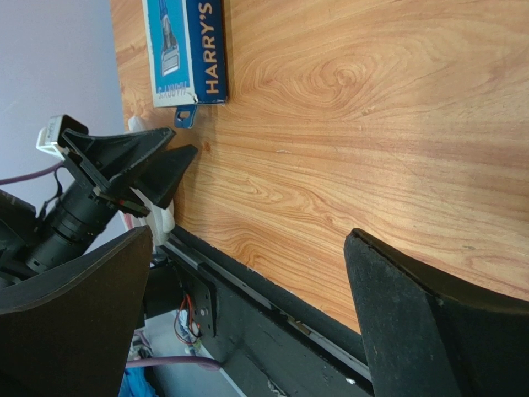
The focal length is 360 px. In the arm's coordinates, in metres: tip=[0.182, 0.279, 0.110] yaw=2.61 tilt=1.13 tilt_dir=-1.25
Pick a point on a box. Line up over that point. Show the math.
Box: pixel (184, 21)
Spot straight below the gripper: (395, 204)
Error right in the picture ≈ -0.191 m
Error up in the picture ≈ 0.126 m
Picture right, in the arm's axes = (cos(yaw), sin(yaw)) = (cos(2.61), sin(2.61)) = (-0.862, 0.507)
Picture up, in the arm's axes = (-sin(yaw), cos(yaw)) = (-0.507, -0.862)
Move = error right · picture right + error up · picture up = -0.191 · (-0.862, 0.507) + 0.126 · (-0.507, -0.862) = (0.101, -0.205) m
Target = tip + move = (0.182, 0.279) + (0.101, -0.205) = (0.283, 0.074) m
Distance to move = √(0.101² + (-0.205)²) = 0.229 m
Lined up before the move (within 0.02 m)? 0.229 ≥ 0.02, so no
